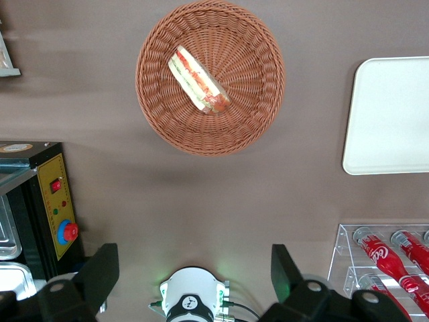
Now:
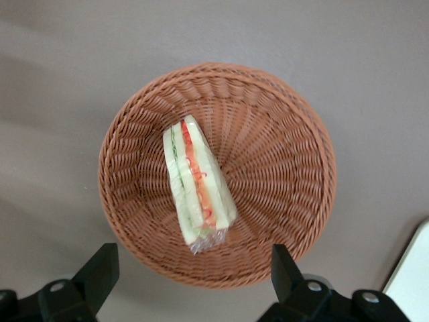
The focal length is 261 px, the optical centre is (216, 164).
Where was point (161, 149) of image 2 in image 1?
[170, 75]
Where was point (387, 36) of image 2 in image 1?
out of view
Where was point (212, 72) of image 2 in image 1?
[182, 11]
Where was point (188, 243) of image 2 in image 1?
[201, 109]
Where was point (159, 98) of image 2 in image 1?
[158, 41]
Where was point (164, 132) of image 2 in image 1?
[168, 63]
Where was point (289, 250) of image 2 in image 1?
[269, 112]
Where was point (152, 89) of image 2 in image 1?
[152, 35]
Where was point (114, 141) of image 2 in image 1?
[141, 77]
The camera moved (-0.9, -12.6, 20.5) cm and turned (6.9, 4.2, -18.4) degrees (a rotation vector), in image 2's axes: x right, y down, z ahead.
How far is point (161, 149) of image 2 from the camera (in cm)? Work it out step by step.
In image 1: (170, 75)
Lens distortion: small
With the camera's turn undone = (170, 75) rotated by (-6.9, -4.2, 18.4) degrees = (177, 95)
Parallax in y = 95 - 149 = -54 px
Pixels from centre = 95 - 164 = -69 px
Depth = (focal length × move down - pixels from centre × move ahead) / parallax = (261 × (-12.6) - (-69) × 20.5) / (-54) = (-3288.6 - (-1414.5)) / (-54) = -1874.1 / (-54) = 34.7 cm
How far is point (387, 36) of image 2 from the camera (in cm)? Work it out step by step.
In image 1: out of view, so can't triangulate
Estimated depth ≈ 32.5 cm
